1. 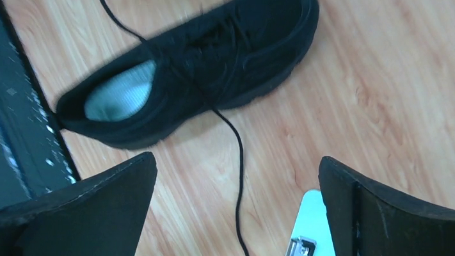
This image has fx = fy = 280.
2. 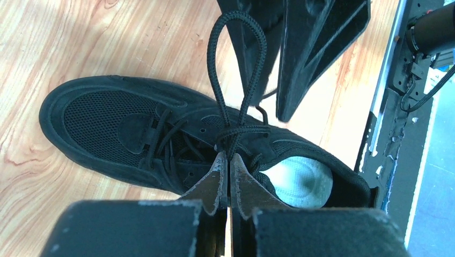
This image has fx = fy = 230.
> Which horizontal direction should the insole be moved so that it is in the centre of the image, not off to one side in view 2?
left
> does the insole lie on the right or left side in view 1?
left
